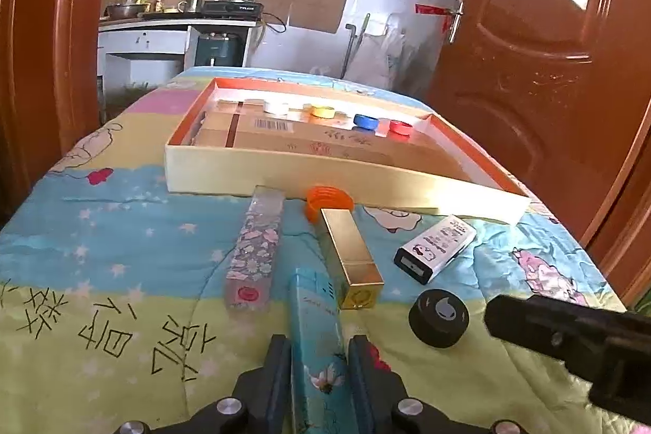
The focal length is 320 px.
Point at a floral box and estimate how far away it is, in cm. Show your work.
Pixel: (256, 252)
Endpoints: (235, 246), (276, 253)
Span in the image = √((276 − 235)² + (253 − 246)²) = 42 px
Real span ≈ 1.9 cm
Depth = focal length × real span / span in the image = 320 × 1.9 / 42 = 14.5 cm
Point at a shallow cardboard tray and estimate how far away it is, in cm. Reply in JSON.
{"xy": [324, 178], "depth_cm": 20.7}
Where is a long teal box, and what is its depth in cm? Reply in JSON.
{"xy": [316, 314], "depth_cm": 13.3}
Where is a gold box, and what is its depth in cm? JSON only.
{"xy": [350, 257], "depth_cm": 15.8}
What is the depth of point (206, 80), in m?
0.47
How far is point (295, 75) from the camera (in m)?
0.60
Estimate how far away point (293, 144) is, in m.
0.27
